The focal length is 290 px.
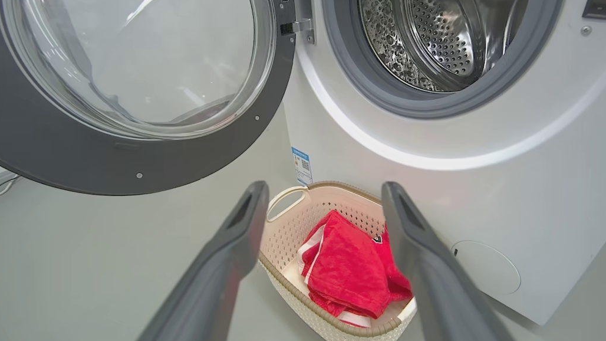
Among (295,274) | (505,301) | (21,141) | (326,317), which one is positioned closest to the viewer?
(21,141)

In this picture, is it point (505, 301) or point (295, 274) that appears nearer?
point (505, 301)

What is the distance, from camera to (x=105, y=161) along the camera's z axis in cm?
27.2

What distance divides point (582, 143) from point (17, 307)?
0.942 m

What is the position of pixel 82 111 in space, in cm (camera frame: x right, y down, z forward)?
(-19.0, -5.1, 25.0)

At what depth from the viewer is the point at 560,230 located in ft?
1.068

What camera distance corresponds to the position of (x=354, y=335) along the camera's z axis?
0.333 m

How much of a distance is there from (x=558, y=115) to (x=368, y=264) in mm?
298

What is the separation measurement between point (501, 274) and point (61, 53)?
57.8 cm

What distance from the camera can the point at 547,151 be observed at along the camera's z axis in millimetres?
297

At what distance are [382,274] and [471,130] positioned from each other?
237 millimetres

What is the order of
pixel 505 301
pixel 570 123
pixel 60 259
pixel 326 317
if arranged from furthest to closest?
pixel 60 259
pixel 505 301
pixel 326 317
pixel 570 123

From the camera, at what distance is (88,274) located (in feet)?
2.042

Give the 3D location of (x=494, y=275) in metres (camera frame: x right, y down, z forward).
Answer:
(0.288, 0.158, 0.430)

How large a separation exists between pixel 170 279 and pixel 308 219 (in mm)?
298

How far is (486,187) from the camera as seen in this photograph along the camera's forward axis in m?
0.372

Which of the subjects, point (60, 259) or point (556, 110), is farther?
point (60, 259)

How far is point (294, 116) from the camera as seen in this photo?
0.623 metres

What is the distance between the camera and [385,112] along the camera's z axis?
0.462 meters

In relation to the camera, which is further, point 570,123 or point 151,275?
point 151,275

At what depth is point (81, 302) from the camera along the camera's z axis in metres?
0.569

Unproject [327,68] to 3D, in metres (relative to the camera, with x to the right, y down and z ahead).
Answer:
(0.041, -0.176, 0.498)

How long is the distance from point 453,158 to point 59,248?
34.09 inches
